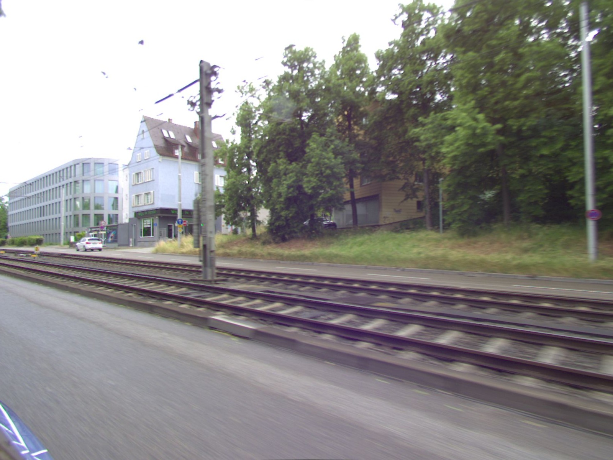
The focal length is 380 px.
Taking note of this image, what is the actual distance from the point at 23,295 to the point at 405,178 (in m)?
27.4

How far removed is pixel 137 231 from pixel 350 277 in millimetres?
45879

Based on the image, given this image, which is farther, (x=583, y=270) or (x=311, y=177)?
(x=311, y=177)

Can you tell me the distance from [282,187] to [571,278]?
17981 mm

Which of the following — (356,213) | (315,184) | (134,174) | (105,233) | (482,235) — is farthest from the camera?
(105,233)

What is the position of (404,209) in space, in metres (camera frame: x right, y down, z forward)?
(9.10, -1.86, 35.21)

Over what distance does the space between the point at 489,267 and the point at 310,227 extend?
14054 mm

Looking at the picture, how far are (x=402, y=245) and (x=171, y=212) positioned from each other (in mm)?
35641

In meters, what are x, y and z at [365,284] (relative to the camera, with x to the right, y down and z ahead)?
(1.83, 1.64, 11.82)

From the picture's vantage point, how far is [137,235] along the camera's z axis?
53323 millimetres

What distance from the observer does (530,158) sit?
18.8 m

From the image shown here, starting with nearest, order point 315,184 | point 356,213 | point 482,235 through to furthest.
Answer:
1. point 482,235
2. point 315,184
3. point 356,213

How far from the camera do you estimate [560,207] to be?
87.0 ft

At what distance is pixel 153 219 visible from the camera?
50581mm

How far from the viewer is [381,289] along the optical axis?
11.2 meters

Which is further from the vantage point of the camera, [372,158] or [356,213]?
[356,213]

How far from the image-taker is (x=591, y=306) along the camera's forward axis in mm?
7957

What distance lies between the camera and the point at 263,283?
484 inches

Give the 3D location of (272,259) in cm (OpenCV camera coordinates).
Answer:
(-229, 196, 2629)

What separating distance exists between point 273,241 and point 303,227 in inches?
137

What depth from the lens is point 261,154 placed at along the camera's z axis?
29556mm

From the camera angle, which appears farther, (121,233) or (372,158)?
(121,233)

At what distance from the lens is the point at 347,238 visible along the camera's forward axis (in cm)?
2796
